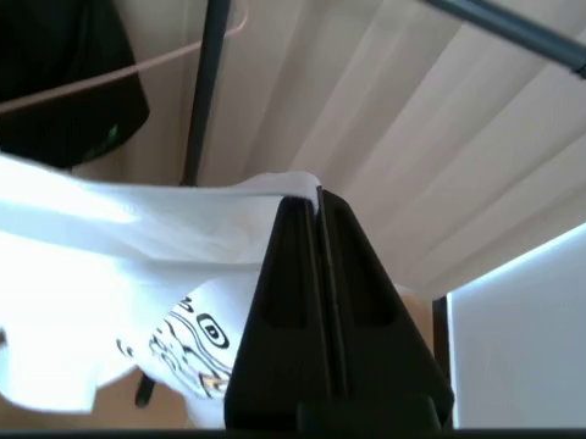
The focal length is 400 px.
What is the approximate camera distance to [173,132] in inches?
43.07

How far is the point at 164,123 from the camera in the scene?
1064 mm

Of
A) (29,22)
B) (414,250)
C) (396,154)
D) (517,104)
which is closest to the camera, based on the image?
(29,22)

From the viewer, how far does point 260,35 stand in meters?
0.778

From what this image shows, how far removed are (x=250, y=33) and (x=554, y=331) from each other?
105.6cm

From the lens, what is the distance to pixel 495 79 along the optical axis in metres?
0.756

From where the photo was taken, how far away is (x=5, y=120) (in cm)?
53.9

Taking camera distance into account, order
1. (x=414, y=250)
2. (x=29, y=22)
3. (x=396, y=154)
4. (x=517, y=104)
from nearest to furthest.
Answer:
(x=29, y=22) → (x=517, y=104) → (x=396, y=154) → (x=414, y=250)

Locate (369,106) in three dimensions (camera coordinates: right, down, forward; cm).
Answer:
(16.8, -24.9, 86.9)

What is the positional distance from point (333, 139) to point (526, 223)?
0.589 m

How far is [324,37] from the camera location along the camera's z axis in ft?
2.490

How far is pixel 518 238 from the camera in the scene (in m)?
1.145

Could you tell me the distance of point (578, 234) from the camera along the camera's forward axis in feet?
3.484

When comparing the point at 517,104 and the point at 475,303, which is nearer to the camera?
the point at 517,104

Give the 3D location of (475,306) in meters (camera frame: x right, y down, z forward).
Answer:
(0.630, 0.300, 1.368)

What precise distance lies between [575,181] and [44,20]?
3.550 feet

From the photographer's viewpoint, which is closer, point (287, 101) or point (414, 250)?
point (287, 101)

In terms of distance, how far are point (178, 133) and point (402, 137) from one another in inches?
23.52

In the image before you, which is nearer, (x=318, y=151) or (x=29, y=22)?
(x=29, y=22)

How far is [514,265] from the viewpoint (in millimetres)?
1248

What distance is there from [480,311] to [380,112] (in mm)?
836

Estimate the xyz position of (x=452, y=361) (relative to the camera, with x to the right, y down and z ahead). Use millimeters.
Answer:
(560, 499, 1393)

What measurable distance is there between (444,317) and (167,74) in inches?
49.87
